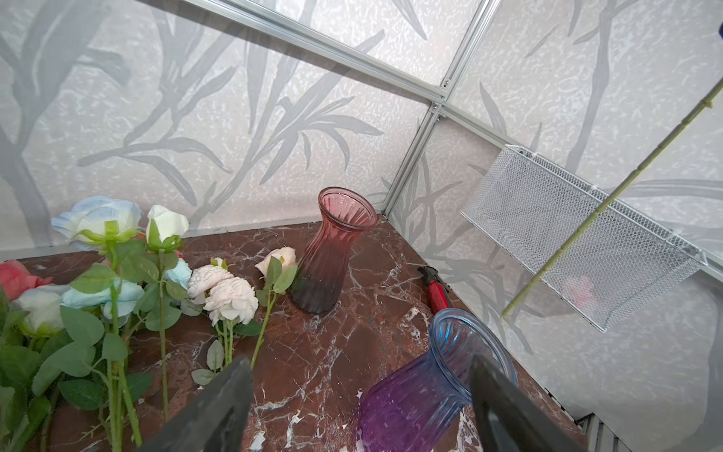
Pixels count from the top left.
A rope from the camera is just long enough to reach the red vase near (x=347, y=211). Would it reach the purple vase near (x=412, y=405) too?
yes
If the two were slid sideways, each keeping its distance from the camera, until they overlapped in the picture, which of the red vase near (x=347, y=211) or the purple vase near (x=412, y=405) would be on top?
the purple vase
